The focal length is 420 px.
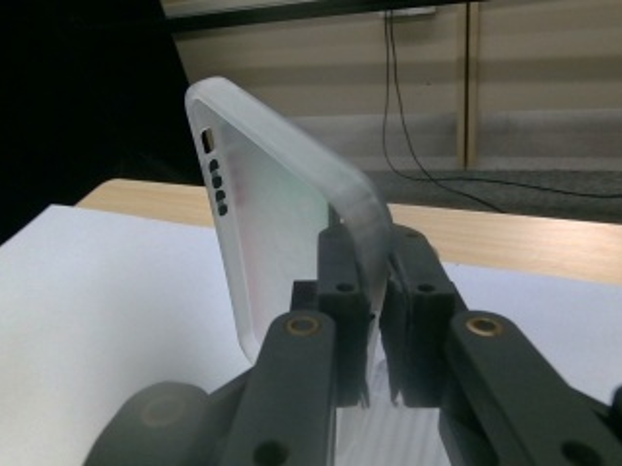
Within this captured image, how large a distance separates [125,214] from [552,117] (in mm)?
1647

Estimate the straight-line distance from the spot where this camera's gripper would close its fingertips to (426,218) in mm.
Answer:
386

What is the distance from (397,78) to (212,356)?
1274 millimetres

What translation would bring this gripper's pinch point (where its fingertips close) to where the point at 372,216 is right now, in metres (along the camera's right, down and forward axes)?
(0.000, -0.010, -0.020)

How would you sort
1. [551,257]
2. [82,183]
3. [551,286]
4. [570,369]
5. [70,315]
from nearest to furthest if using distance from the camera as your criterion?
[570,369]
[551,286]
[551,257]
[70,315]
[82,183]

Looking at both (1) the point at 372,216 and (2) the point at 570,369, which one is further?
(2) the point at 570,369

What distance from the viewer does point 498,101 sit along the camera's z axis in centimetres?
136.9

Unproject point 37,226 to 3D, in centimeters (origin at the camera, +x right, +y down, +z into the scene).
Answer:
(-38.5, -1.0, 61.2)

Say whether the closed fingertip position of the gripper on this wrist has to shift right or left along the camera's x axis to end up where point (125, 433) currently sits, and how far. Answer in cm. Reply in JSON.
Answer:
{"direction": "left", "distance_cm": 3.7}

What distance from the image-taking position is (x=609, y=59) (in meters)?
1.173

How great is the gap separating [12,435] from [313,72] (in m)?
1.377

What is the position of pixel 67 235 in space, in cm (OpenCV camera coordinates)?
(-32.4, 0.4, 57.5)

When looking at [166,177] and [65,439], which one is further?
[166,177]

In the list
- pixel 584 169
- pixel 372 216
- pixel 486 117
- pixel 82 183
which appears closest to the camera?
pixel 372 216

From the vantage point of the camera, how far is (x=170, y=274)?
0.470 metres

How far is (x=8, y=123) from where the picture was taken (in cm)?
106.7

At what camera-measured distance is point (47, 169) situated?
116.0 cm

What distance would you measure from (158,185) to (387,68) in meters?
1.004

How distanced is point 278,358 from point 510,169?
1713 millimetres

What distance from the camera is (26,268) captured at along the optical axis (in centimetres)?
54.2

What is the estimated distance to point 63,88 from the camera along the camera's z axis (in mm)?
1222

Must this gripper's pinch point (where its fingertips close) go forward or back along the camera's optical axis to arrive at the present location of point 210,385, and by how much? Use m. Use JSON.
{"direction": "forward", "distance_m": 0.243}

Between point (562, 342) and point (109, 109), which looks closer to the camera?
point (562, 342)

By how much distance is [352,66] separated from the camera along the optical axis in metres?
1.434

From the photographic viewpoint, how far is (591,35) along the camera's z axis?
114.6 centimetres

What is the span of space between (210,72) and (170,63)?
0.385m

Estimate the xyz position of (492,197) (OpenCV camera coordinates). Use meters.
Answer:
(0.654, -0.129, 1.487)
